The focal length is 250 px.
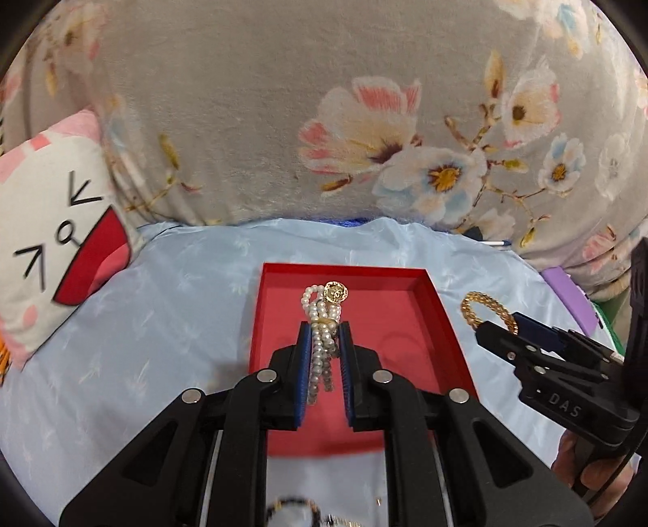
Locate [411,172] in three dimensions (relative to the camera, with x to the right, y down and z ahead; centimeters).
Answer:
(15.0, -15.7, 39.3)

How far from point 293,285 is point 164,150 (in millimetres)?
313

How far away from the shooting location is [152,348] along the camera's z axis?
250 millimetres

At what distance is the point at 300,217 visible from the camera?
47.0 cm

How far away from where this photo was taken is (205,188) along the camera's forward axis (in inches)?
15.37

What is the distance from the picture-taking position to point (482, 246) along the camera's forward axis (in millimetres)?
467

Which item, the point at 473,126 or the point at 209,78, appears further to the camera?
the point at 473,126

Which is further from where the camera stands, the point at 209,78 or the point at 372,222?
the point at 372,222

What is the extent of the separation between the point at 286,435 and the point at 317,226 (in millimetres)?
347

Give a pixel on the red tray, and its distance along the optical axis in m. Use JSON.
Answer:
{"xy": [442, 316], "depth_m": 0.304}

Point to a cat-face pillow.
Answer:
[53, 243]

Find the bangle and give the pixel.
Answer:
(488, 304)

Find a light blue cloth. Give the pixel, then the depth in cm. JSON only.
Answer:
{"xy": [162, 324], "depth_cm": 27.6}

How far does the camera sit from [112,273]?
0.304 m

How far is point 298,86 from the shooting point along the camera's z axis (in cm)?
27.4

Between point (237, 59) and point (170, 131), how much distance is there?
15.6 centimetres

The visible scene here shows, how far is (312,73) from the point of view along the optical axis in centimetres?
26.0

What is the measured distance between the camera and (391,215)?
47.0cm

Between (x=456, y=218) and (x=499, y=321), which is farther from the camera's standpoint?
(x=456, y=218)

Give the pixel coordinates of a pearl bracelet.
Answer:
(322, 320)

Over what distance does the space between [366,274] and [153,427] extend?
0.333 metres

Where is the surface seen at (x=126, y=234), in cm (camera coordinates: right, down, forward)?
(-34.9, -5.0, 33.6)
